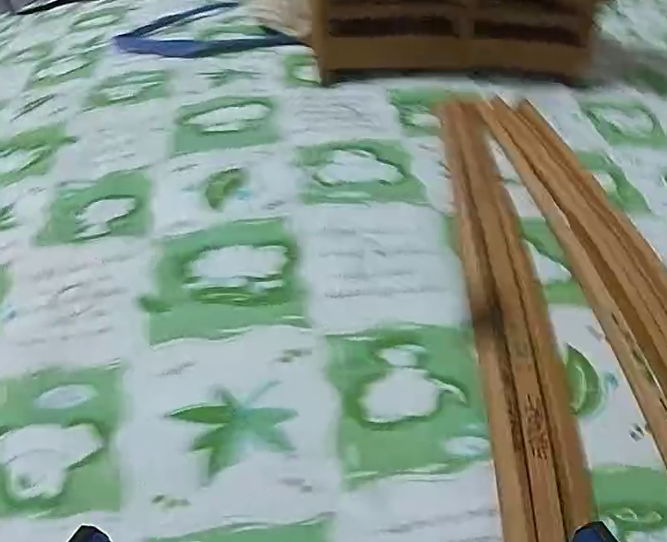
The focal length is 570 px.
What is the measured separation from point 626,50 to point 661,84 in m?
0.049

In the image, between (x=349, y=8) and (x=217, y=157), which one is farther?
(x=349, y=8)

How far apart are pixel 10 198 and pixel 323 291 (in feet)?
0.448

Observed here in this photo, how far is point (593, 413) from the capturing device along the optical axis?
0.135 meters

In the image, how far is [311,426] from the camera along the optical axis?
133mm

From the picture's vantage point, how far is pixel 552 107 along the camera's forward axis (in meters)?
0.253

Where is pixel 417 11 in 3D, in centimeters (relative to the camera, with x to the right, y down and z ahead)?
(3.7, -12.2, 24.2)

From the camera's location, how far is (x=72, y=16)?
372 mm

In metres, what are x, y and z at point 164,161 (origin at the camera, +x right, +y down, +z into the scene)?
(-0.065, -0.044, 0.212)

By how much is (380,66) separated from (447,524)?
213 millimetres

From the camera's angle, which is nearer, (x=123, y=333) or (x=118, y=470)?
(x=118, y=470)

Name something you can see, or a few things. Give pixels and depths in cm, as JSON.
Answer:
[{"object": "wooden chopsticks", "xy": [525, 336], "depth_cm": 15.2}]

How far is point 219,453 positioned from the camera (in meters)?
0.127

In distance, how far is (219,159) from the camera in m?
0.212

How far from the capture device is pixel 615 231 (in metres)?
0.183

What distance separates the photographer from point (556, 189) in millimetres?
199

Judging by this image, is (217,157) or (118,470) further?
(217,157)

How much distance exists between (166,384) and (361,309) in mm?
57
